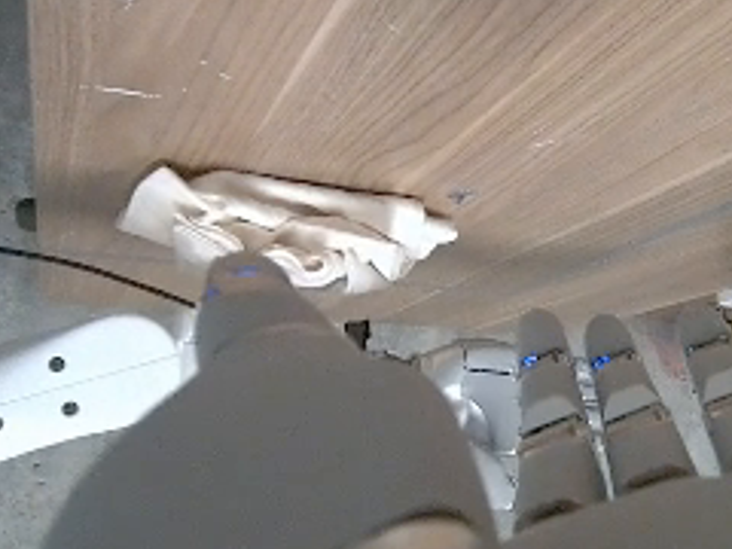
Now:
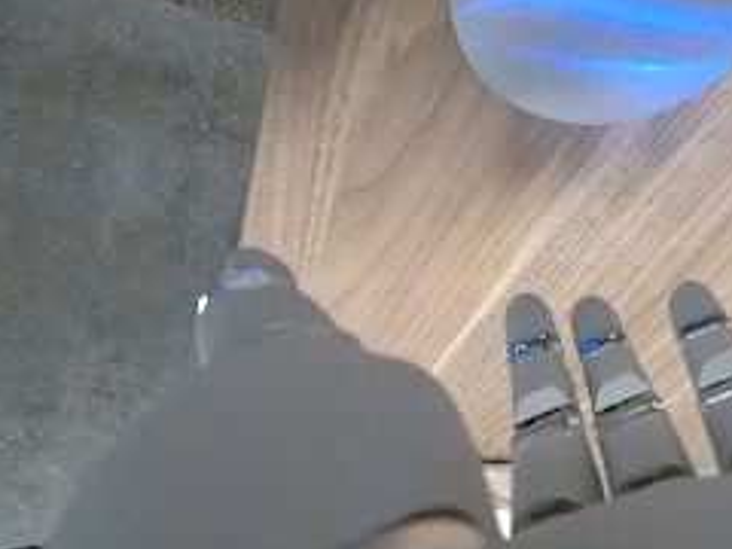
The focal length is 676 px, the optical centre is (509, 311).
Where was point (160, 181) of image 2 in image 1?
out of view
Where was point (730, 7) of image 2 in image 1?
out of view
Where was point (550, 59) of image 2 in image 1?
out of view
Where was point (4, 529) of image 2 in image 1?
out of view
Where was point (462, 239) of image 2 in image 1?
out of view
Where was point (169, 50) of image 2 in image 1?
out of view
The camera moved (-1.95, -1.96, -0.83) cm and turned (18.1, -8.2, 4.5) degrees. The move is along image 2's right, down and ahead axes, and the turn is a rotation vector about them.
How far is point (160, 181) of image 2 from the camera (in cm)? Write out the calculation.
Match in image 1: out of view, so can't triangulate
Estimated depth ~ 103.4 cm
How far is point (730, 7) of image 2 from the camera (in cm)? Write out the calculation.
Match in image 1: out of view, so can't triangulate
Estimated depth ~ 17.1 cm
